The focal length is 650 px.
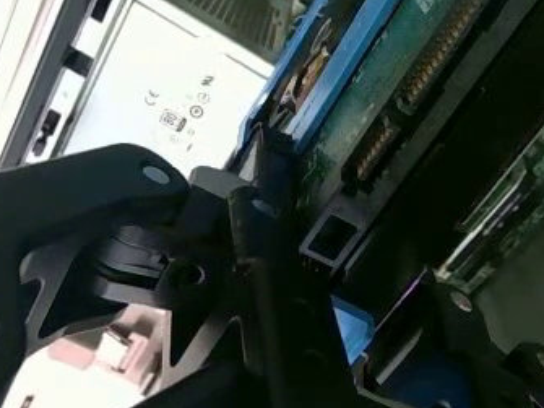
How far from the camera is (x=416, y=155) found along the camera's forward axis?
125mm

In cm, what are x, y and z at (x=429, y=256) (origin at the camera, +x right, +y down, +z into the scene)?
(3.3, 1.1, 13.4)

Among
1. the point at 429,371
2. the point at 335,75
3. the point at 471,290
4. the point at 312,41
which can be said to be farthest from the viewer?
the point at 471,290

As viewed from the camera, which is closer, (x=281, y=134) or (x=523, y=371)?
(x=523, y=371)

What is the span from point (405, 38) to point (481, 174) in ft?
0.106

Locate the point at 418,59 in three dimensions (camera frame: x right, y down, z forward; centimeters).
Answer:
(2.7, -2.7, 12.1)

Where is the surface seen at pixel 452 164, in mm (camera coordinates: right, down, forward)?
(35, -8, 125)

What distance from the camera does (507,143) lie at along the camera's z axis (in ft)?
0.399

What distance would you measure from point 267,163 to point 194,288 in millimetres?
48

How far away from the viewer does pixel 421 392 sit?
4.35 inches

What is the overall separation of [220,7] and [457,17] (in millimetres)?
239

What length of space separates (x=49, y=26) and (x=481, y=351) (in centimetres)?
25.0

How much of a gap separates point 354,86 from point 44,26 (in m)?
0.199

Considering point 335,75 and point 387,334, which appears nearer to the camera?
point 387,334

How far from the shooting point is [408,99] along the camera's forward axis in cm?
12.3

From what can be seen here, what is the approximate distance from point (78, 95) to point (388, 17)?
21.0 centimetres

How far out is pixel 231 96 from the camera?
0.320 m

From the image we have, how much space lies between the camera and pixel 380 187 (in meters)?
0.129

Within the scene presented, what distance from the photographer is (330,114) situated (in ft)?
0.512

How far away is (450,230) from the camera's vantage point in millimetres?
131

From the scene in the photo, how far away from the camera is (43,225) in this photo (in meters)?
0.091

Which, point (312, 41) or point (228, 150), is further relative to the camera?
point (228, 150)

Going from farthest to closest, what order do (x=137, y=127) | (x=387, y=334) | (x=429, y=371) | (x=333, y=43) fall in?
(x=137, y=127) > (x=333, y=43) > (x=387, y=334) > (x=429, y=371)
